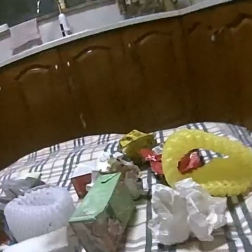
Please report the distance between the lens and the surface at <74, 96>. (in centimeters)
160.6 centimeters
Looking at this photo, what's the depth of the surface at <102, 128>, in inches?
66.0 inches
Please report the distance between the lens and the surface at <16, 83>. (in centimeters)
154.3 centimeters
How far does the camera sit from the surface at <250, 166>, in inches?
11.1 inches
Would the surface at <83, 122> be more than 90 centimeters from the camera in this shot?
Yes
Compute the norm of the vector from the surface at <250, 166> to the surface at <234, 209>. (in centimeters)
5.0 centimeters
